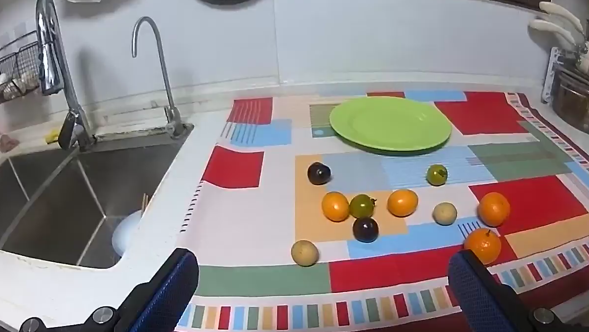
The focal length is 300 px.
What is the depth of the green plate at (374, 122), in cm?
53.6
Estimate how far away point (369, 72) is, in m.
0.643
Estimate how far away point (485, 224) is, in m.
0.324
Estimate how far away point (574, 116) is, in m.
0.544
